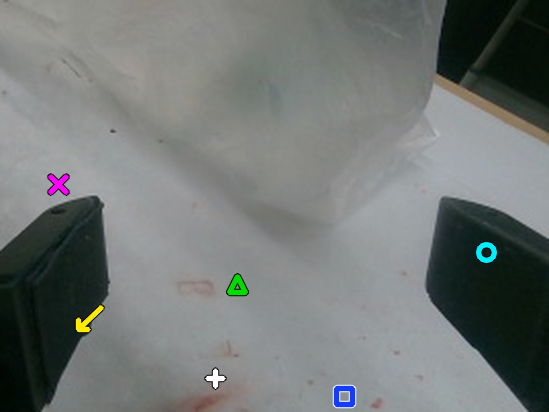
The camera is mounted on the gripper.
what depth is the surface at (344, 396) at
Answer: That's 15.3 centimetres.
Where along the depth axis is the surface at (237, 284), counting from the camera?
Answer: Roughly 17.3 centimetres from the viewpoint.
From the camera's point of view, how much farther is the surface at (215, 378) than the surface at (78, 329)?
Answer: I'd say 6.2 centimetres.
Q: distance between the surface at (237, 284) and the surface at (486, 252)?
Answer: Straight line: 10.4 centimetres.
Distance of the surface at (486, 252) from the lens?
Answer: The depth is 8.6 centimetres.
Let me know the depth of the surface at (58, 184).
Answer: Around 18.0 centimetres.
